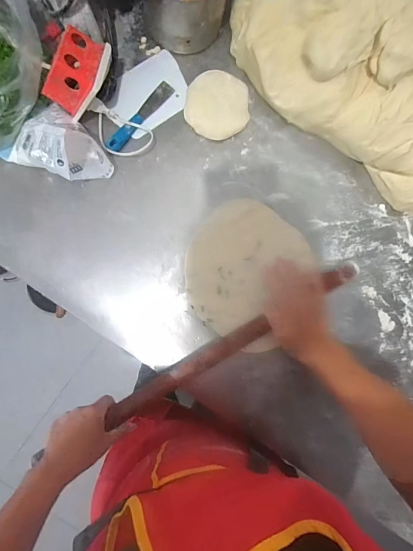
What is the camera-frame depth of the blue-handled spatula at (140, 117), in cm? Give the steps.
Edge pixels: (168, 85), (110, 150)
Physical size parallel to the image plane ≈ 14.0 cm
Size in the image = √((168 − 110)² + (150 − 85)²) = 87 px
Focal length ≈ 300 px
Distance from the camera = focal length × physical size / size in the image = 300 × 14.0 / 87 = 48.3 cm
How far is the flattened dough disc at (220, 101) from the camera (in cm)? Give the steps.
Edge pixels: (216, 69), (216, 141)
Physical size parallel to the image plane ≈ 11.8 cm
Size in the image = 141 − 69 = 72 px
Distance from the camera = focal length × physical size / size in the image = 300 × 11.8 / 72 = 49.2 cm
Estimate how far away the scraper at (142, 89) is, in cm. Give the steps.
Edge pixels: (112, 110), (178, 66)
Physical size parallel to the image plane ≈ 13.2 cm
Size in the image = √((178 − 112)² + (110 − 66)²) = 79 px
Distance from the camera = focal length × physical size / size in the image = 300 × 13.2 / 79 = 50.1 cm
